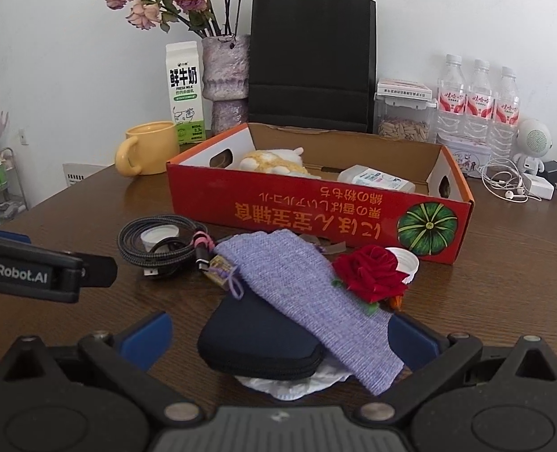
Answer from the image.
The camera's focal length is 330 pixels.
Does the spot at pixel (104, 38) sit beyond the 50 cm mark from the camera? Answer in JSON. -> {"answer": true}
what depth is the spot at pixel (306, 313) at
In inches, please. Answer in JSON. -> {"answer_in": 7.4}
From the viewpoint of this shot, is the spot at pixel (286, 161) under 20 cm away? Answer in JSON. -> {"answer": false}
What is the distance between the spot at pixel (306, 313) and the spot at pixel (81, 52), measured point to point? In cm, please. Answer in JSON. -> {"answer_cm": 122.5}
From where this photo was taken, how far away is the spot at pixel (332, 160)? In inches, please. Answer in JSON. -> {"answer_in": 20.7}
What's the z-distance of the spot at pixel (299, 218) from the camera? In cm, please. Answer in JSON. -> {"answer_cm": 33.7}
